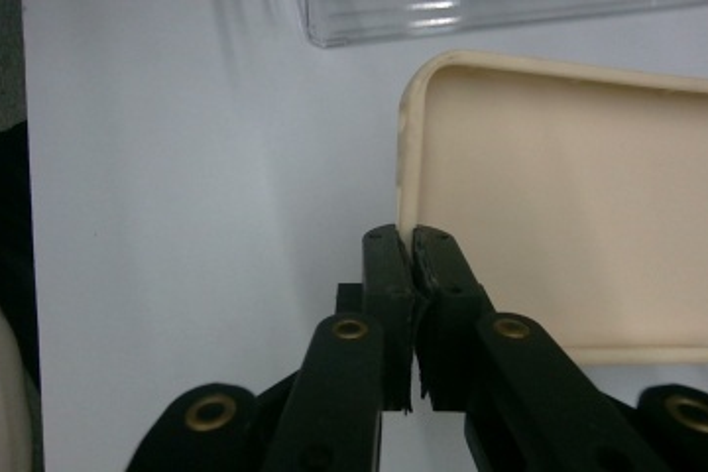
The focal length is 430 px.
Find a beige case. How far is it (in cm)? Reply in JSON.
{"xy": [598, 174], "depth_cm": 10.2}
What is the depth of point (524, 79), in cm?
9.5
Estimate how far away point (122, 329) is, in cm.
14.6
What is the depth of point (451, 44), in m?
0.200
